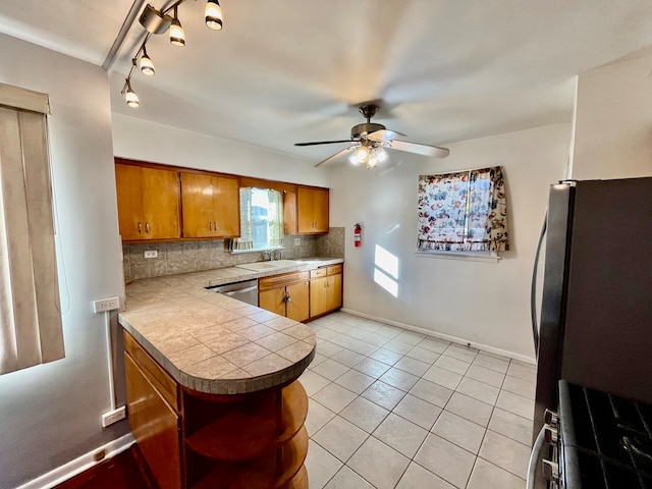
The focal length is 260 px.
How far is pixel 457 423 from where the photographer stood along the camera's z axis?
2.02m

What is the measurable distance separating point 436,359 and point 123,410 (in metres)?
2.88

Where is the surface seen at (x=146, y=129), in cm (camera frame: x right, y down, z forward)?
(-172, -109, 250)

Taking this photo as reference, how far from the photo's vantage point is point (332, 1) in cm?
115

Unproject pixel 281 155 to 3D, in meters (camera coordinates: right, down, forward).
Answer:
(-0.64, -1.28, 3.75)

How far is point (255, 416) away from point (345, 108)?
2259mm

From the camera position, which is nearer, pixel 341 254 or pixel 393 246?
pixel 393 246

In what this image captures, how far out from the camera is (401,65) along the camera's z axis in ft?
5.27

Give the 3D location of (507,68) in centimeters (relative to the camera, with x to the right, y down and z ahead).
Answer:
(114, -110, 164)

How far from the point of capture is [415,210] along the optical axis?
3553 millimetres

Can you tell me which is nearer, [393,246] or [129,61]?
[129,61]

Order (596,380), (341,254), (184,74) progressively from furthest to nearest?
1. (341,254)
2. (184,74)
3. (596,380)

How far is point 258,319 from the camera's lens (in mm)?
1579

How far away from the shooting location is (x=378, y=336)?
3.52m

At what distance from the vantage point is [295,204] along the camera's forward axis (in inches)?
159

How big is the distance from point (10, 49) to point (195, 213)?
5.54 feet

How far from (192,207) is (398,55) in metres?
2.43

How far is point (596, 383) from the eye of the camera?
3.90 ft

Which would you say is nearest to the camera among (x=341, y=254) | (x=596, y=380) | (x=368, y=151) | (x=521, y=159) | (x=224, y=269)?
(x=596, y=380)

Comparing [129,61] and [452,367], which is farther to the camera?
[452,367]

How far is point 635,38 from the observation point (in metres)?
1.36

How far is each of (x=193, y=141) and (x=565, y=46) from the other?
122 inches

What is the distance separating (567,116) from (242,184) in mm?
3465
